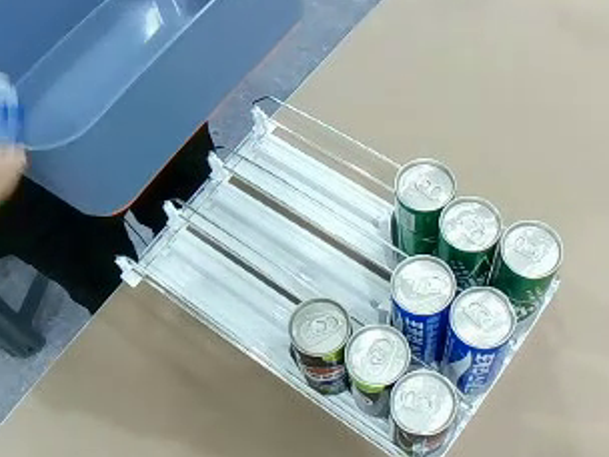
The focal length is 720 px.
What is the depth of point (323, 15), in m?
2.066
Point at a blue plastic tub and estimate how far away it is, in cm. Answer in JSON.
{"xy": [139, 17], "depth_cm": 62.5}
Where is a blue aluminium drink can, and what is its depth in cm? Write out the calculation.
Pixel: (481, 317)
Edge pixels: (449, 331), (505, 349)
Apparent size = √((505 - 449)² + (349 - 331)²) = 59 px
Physical size ≈ 4.5 cm
Depth = focal length · physical size / apparent size = 720 · 4.5 / 59 = 54.9 cm
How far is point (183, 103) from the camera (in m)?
0.527
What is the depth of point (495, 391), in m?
0.652
